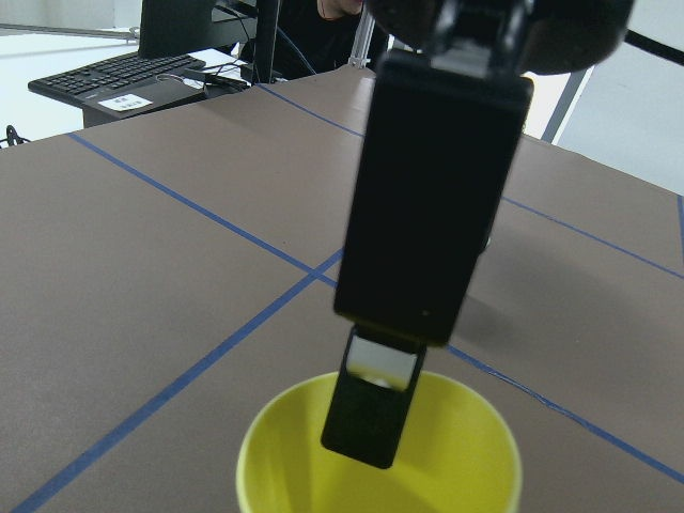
Prompt: Please tell me the depth of pixel [530, 353] as seen from the camera. [millimeters]
Response: 508

Prompt: Given pixel [319, 464] and pixel [281, 117], return the one farther from the camera.
Response: pixel [281, 117]

Prompt: Tell me which of pixel [421, 415] and pixel [275, 362] sits nearer to the lens.
Response: pixel [421, 415]

Prompt: Report the depth value at pixel [434, 134]. [millimeters]
Response: 94

Prompt: How far does the camera sit from pixel [470, 39], in millimeters?
Response: 98

Prompt: Distance between pixel [281, 117] and pixel [530, 353] please
[millimeters]
Response: 580

Prompt: Compute the norm of the vector from pixel [275, 362] to pixel [434, 134]. [millimeters]
Response: 353

Prompt: how far is pixel [319, 464] from pixel [421, 415] in real life
[millimeters]
Response: 40

